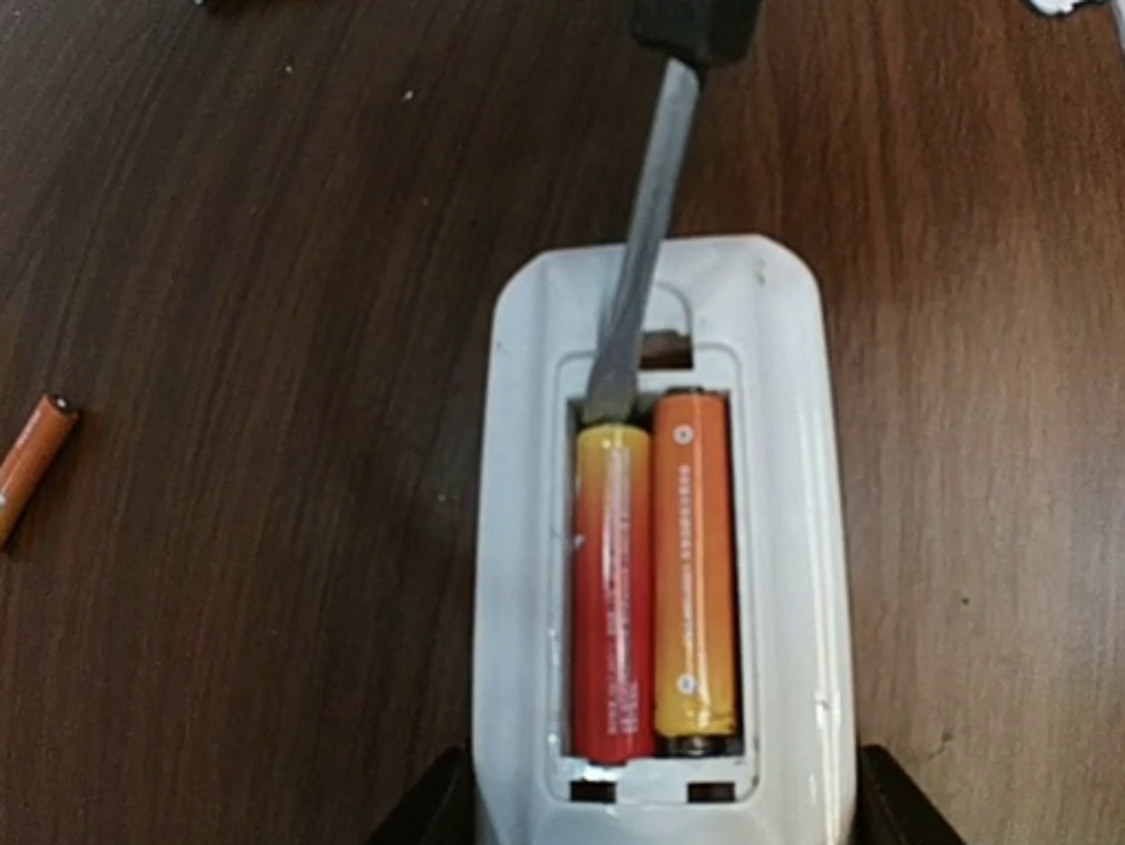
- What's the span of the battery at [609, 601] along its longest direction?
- Looks like 4.2 centimeters.
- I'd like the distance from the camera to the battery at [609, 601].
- 8.6 centimeters, roughly.
